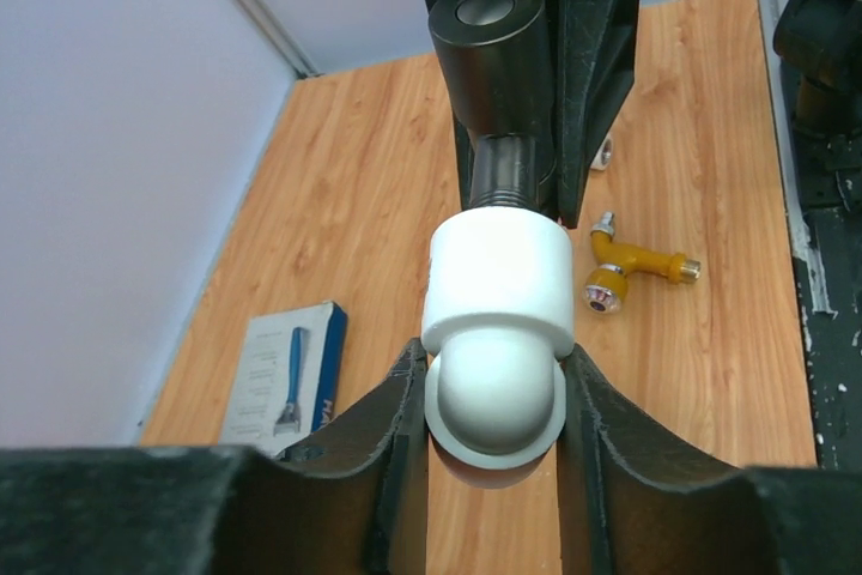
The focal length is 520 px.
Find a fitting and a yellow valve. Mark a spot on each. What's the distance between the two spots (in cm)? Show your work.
Fitting: at (497, 318), depth ≈ 11.0 cm
Yellow valve: at (620, 258), depth ≈ 47.9 cm
Gap across the image ≈ 11.5 cm
Depth gap = 47.9 − 11.0 = 36.9 cm
Straight-line distance = √(gap across the image² + depth gap²) = √(11.5² + 36.9²) = 38.7 cm
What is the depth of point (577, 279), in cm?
51.4
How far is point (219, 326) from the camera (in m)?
0.652
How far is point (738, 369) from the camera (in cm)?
42.4
